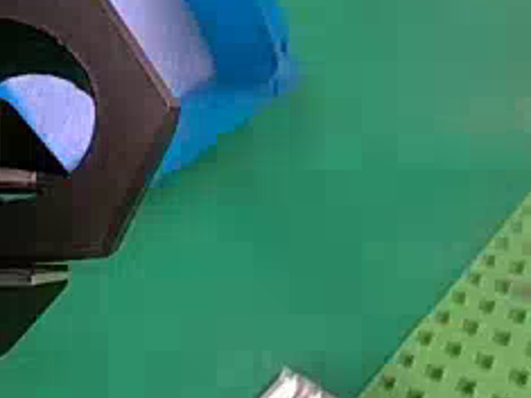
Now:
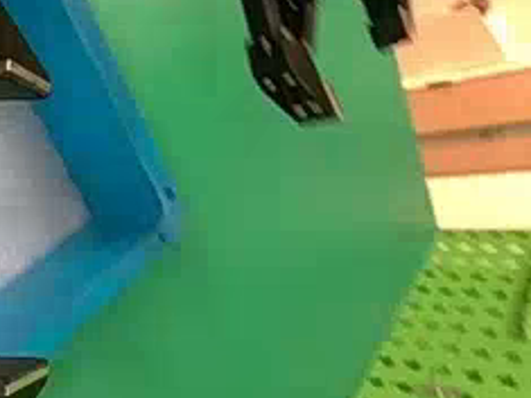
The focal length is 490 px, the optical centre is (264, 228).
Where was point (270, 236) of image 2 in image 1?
[381, 114]
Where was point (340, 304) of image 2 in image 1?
[447, 195]
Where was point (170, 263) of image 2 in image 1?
[282, 126]
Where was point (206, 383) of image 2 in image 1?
[306, 242]
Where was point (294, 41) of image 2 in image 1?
out of view
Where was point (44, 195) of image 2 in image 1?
[174, 45]
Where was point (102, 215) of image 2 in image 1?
[224, 69]
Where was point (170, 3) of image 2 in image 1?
out of view
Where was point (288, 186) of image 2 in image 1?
[406, 66]
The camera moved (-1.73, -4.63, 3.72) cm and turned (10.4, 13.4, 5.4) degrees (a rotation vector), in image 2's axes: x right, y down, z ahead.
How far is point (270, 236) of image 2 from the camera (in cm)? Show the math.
Match in image 1: (381, 114)
Lens distortion: small
Corrected for the turn = (381, 114) rotated by (-10.4, -13.4, -5.4) degrees = (256, 202)
Shift in y = 202 - 236 = -34 px
Pixels from centre = 202 - 228 = -26 px
Depth = (focal length · move down - pixels from centre · move ahead) / shift = (490 · (-4.63) - (-26) · 3.72) / (-34) = (-2268.7 - (-96.72)) / (-34) = -2171.98 / (-34) = 63.9 cm
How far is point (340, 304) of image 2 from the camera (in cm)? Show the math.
Match in image 1: (447, 195)
Lens distortion: small
Corrected for the turn = (447, 195) rotated by (-10.4, -13.4, -5.4) degrees = (325, 273)
Shift in y = 273 - 304 = -31 px
Pixels from centre = 273 - 228 = 45 px
Depth = (focal length · move down - pixels from centre · move ahead) / shift = (490 · (-4.63) - 45 · 3.72) / (-31) = (-2268.7 - 167.4) / (-31) = -2436.1 / (-31) = 78.6 cm
